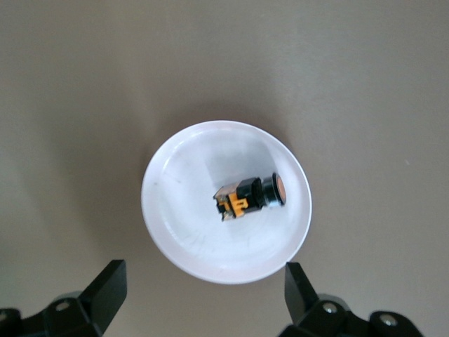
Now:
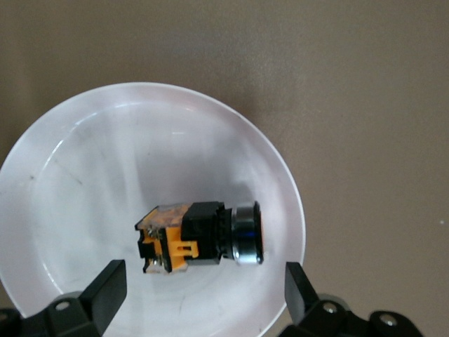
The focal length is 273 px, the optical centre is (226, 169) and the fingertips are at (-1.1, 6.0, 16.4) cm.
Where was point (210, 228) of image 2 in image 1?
[251, 190]
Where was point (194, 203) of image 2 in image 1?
[242, 180]
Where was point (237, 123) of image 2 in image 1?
[256, 132]
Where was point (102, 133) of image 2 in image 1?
[185, 153]
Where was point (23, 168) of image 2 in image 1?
[151, 179]
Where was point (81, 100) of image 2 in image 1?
[172, 139]
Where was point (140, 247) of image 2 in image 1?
[217, 208]
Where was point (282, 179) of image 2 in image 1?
[289, 156]
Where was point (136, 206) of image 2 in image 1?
[211, 188]
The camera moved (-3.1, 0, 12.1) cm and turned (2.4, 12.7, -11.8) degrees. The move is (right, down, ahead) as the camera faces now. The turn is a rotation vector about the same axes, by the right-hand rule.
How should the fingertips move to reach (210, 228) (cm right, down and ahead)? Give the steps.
Match in image 1: (251, 190)
Lens distortion: small
Without the rotation = (251, 190) rotated by (-2.4, -12.7, 11.8) degrees = (185, 200)
Shift in y = 200 − 228 = -28 px
Pixels from centre = 200 − 169 = 31 px
Depth = (focal length × move down − pixels from centre × move ahead) / shift = (273 × 0 − 31 × 12.1) / (-28) = (0 − 375.1) / (-28) = -375.1 / (-28) = 13.4 cm
Right of the camera = (x − centre x) × depth / focal length = (210 − 226) × 13.4 / 273 = -0.8 cm
Down from the camera = (y − centre y) × depth / focal length = (228 − 169) × 13.4 / 273 = 2.9 cm
Offset = (right, down, depth) − fingertips = (-0.8, 2.9, 13.4) − (-1.1, 6.0, 16.4) = (0.3, -3.1, -3.0) cm
Would the fingertips close on that exact spot? no
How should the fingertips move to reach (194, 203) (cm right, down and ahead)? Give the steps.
Match in image 1: (242, 180)
Lens distortion: small
Without the rotation = (242, 180) rotated by (-2.4, -12.7, 11.8) degrees = (178, 188)
Shift in x = 178 − 194 = -16 px
Pixels from centre = 178 − 226 = -48 px
Depth = (focal length × move right − pixels from centre × move ahead) / shift = (273 × (-3.1) − (-48) × 12.1) / (-16) = (-846.3 − (-580.8)) / (-16) = -265.5 / (-16) = 16.6 cm
Right of the camera = (x − centre x) × depth / focal length = (194 − 226) × 16.6 / 273 = -1.9 cm
Down from the camera = (y − centre y) × depth / focal length = (203 − 169) × 16.6 / 273 = 2.1 cm
Offset = (right, down, depth) − fingertips = (-1.9, 2.1, 16.6) − (-1.1, 6.0, 16.4) = (-0.8, -3.9, 0.2) cm
Would the fingertips close on that exact spot? no
